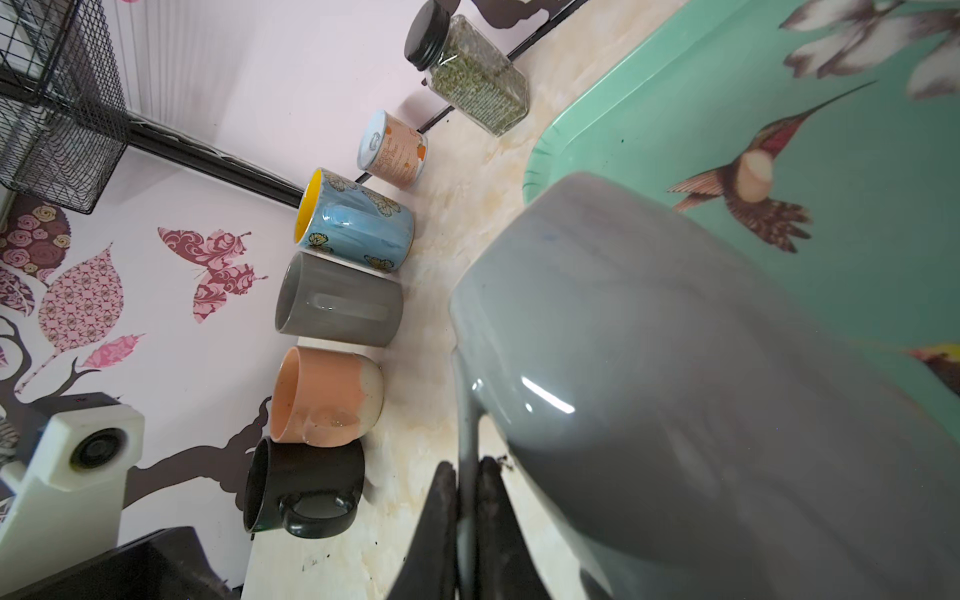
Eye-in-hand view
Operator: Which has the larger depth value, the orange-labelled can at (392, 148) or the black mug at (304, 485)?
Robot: The orange-labelled can is deeper.
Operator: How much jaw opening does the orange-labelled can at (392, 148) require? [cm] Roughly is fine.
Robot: 8 centimetres
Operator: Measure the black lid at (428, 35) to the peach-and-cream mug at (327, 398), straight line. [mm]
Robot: It comes to 301 millimetres.
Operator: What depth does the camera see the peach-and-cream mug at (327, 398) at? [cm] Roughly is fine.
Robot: Roughly 32 centimetres from the viewpoint.
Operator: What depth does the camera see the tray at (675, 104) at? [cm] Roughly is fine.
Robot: Maybe 19 centimetres.
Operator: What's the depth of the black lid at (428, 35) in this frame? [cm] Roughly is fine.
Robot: 24 centimetres, roughly.
